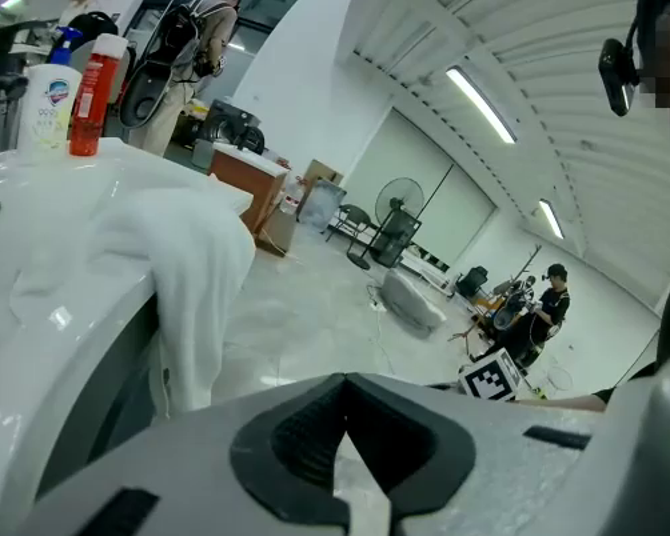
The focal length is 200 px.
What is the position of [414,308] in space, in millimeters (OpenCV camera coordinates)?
(870, 445, 2098)

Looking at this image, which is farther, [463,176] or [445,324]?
[463,176]

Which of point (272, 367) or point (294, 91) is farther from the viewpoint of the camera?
point (294, 91)

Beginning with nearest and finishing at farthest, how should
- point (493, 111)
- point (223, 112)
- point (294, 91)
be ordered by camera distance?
1. point (493, 111)
2. point (223, 112)
3. point (294, 91)

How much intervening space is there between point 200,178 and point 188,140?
140.76 inches

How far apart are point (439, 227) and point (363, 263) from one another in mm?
2456

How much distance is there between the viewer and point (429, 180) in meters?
3.789

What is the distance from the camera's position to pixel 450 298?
4385 millimetres

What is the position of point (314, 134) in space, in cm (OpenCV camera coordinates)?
(-36.4, -231.3, 313.0)

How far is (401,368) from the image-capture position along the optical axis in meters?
1.458

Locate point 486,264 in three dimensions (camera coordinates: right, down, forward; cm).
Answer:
(420.0, -11.9, 482.7)

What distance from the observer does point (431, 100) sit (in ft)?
8.915

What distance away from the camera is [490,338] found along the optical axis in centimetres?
315.4

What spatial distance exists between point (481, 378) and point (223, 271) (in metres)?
0.368

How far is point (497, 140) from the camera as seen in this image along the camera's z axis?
2.455 metres

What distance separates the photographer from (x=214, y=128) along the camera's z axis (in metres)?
2.303

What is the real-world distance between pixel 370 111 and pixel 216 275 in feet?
13.181

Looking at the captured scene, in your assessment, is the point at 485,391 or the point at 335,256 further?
the point at 335,256

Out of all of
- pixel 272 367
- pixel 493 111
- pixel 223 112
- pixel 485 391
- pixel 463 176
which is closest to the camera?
pixel 485 391

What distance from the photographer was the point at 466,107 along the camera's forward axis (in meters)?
2.269

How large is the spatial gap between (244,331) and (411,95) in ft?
14.331

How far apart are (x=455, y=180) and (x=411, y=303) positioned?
341.5 cm

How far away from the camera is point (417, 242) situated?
4485 millimetres
